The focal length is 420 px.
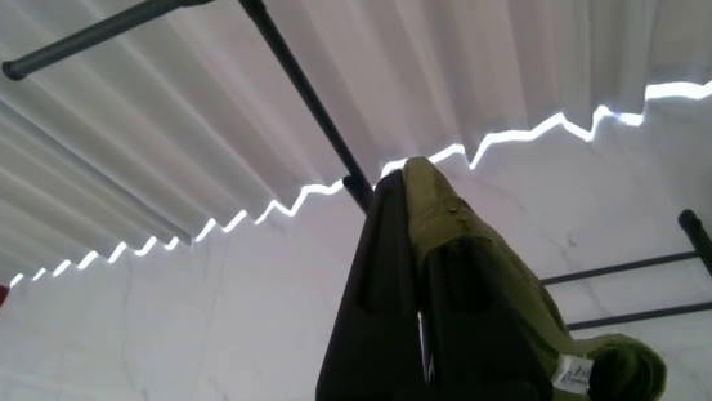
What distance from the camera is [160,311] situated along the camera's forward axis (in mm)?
1798

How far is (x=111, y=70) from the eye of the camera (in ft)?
4.382

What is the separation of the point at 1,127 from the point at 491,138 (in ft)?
5.765

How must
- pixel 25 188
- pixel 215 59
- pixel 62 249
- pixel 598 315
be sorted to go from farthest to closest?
pixel 62 249 → pixel 25 188 → pixel 215 59 → pixel 598 315

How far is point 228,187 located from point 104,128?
1.587ft

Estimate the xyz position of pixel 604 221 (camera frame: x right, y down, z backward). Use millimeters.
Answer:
(774, 64, -1270)

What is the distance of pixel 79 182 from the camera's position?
5.589 feet

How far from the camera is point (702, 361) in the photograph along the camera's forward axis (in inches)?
39.02

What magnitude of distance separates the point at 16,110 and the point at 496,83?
5.333 feet

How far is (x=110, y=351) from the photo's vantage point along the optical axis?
1.780 metres

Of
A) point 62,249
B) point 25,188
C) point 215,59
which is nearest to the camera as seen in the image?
point 215,59

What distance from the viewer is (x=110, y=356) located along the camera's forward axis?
5.796 feet

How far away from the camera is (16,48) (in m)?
1.261

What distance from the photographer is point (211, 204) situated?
1.836 m

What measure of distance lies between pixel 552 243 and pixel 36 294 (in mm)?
2463

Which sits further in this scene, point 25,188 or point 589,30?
point 25,188

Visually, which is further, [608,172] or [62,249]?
[62,249]

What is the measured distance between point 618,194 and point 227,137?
4.443 feet

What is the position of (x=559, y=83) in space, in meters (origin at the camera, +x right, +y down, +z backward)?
(0.695, -0.400, -1.389)

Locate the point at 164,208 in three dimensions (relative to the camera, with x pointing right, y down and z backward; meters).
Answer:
(-0.826, 0.033, -1.842)

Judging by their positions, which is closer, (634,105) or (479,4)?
(479,4)

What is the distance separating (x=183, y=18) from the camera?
1.197m

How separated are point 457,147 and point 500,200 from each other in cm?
27.9
